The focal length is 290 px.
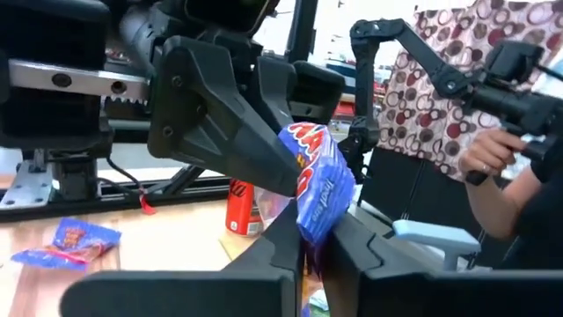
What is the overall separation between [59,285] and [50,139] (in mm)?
264

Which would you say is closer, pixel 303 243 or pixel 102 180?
pixel 303 243

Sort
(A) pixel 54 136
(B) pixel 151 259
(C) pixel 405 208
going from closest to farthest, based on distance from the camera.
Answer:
(A) pixel 54 136, (B) pixel 151 259, (C) pixel 405 208

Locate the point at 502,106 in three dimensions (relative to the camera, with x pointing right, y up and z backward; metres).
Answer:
(0.366, 0.092, -0.471)

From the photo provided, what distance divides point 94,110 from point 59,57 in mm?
27

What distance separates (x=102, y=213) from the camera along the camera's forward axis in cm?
44.0

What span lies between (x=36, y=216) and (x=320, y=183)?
0.48 meters

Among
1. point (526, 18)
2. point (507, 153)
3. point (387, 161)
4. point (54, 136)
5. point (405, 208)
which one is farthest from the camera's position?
point (387, 161)

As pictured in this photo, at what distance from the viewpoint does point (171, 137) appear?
0.449ft

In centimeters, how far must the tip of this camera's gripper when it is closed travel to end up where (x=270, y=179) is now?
2.0

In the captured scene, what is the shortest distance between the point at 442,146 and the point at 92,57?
2.16m

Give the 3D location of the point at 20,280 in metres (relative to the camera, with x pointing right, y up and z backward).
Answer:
(-0.279, -0.126, -0.300)

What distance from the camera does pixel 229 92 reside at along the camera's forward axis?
0.417 feet

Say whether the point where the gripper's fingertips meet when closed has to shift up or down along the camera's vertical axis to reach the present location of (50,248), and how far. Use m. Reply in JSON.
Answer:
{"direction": "down", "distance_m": 0.084}

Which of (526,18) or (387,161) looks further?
(387,161)

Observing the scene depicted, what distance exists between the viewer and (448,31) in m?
1.83

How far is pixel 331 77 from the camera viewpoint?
0.659ft

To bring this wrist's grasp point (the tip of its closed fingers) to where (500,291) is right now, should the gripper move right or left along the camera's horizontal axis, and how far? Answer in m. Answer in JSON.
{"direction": "right", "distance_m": 0.017}

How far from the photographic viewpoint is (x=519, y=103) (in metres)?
0.46

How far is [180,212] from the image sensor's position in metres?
0.48

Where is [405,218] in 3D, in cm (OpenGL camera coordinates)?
(93.5, -44.4, -219.3)

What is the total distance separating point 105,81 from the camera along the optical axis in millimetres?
122

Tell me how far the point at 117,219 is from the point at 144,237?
0.07 meters

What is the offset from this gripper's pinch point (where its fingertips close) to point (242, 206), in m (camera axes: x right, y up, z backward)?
(-0.073, -0.049, -0.318)

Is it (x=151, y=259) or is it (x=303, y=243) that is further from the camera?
(x=151, y=259)

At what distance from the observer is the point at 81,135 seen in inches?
5.21

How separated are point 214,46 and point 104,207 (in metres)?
0.42
